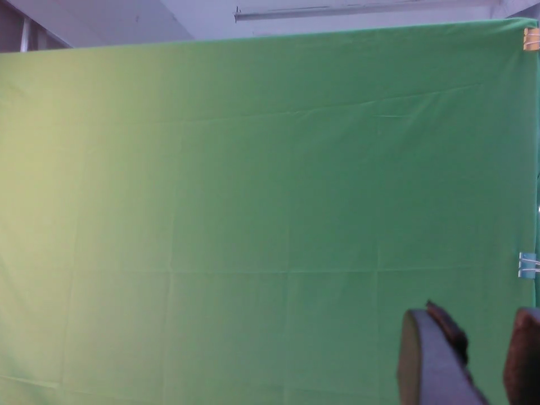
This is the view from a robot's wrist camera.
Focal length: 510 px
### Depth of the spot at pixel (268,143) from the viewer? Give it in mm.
760

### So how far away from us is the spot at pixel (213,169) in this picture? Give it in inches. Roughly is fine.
31

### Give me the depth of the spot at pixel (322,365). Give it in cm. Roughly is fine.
68

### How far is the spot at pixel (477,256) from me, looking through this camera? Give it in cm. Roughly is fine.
64

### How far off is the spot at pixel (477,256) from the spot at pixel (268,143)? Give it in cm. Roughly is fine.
33

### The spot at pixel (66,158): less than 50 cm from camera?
No

